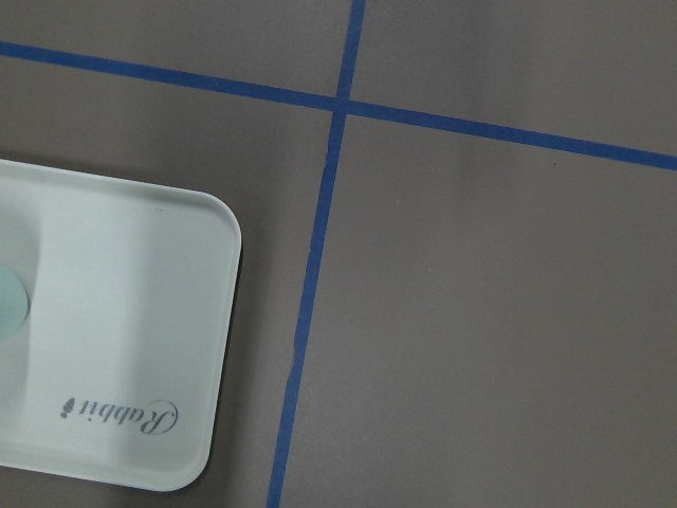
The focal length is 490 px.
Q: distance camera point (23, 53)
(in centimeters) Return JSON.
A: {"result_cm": 35.9}
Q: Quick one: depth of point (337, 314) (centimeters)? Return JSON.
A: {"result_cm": 37.1}
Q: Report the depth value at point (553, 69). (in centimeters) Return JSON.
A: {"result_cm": 36.2}
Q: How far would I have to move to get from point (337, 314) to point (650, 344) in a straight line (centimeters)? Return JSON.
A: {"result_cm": 24.1}
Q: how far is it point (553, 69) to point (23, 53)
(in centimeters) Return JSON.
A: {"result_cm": 39.3}
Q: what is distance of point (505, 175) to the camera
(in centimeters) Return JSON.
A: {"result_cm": 36.6}
